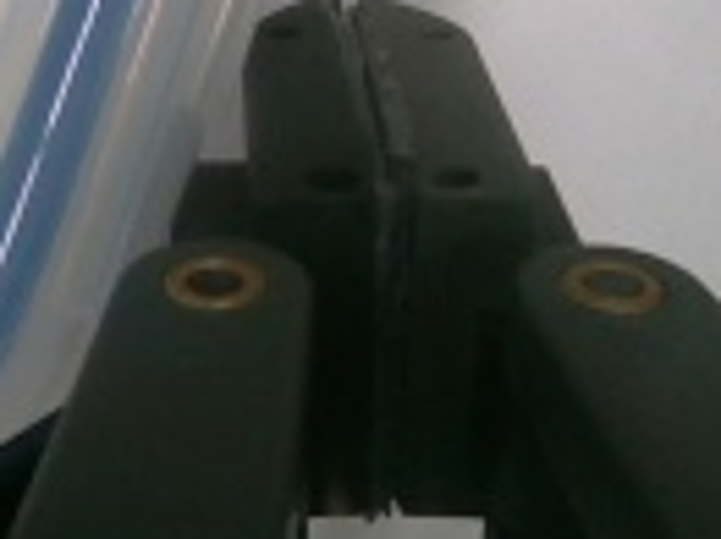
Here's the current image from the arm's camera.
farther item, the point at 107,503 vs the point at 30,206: The point at 30,206
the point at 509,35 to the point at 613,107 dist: 0.015 m
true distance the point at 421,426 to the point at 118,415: 0.029 m
